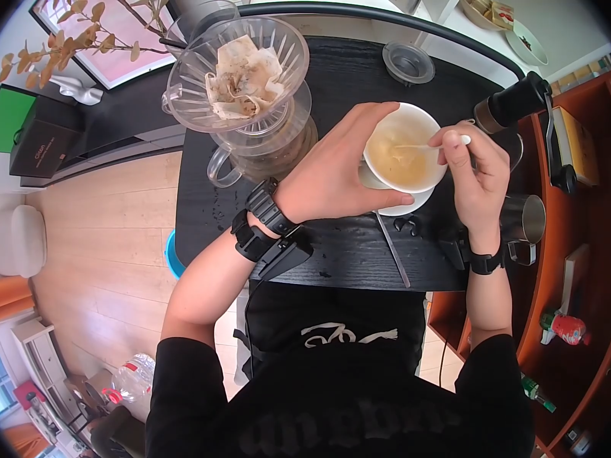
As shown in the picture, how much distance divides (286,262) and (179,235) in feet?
0.583

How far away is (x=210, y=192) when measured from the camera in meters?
0.311

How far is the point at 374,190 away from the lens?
0.729 ft

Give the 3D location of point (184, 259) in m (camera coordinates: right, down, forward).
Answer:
(-0.184, 0.046, 0.322)

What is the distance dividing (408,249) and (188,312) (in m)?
0.310

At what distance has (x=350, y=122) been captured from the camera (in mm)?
207

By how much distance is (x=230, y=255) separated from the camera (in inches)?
9.79

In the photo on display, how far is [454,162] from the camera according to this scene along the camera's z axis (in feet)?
0.548

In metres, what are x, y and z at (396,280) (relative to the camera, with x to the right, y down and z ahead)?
(0.129, 0.073, 0.309)

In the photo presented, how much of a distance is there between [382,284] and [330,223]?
0.369 ft

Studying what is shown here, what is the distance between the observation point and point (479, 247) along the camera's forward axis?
8.18 inches

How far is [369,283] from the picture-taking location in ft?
1.020

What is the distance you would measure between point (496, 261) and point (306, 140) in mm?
270

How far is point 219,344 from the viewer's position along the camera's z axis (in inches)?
41.36

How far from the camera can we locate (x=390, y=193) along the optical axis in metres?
0.222

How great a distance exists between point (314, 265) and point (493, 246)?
0.232 m

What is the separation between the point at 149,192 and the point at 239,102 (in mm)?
1096

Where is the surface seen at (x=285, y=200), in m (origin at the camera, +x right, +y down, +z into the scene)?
(-0.020, -0.028, 0.226)
